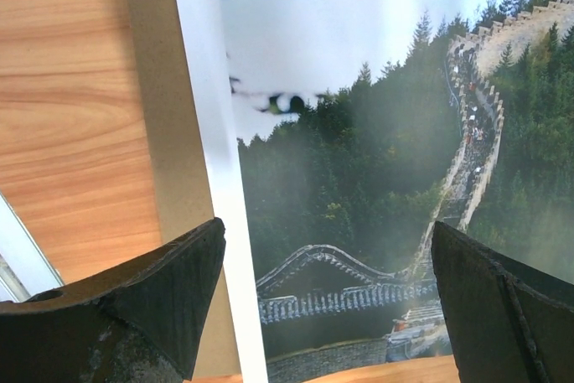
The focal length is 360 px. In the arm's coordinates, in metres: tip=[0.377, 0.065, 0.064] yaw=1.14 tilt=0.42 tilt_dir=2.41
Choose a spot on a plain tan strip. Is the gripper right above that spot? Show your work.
Plain tan strip: at (157, 147)
Spot straight below the gripper: (314, 176)
Gap right in the image ≈ -0.075 m
Gap up in the image ≈ 0.019 m
Image right, in the arm's axes = (cos(yaw), sin(yaw)) = (cos(1.14), sin(1.14)) = (0.418, 0.909)
Image up, in the arm's axes = (-sin(yaw), cos(yaw)) = (-0.909, 0.418)
Move = gap right × image right + gap up × image up = -0.075 × (0.418, 0.909) + 0.019 × (-0.909, 0.418) = (-0.049, -0.060) m
New position = tip + move = (0.377, 0.065) + (-0.049, -0.060) = (0.328, 0.005) m
Length of the move = √((-0.049)² + (-0.060)²) = 0.077 m
Lined up (within 0.02 m)? 0.077 ≥ 0.02, so no
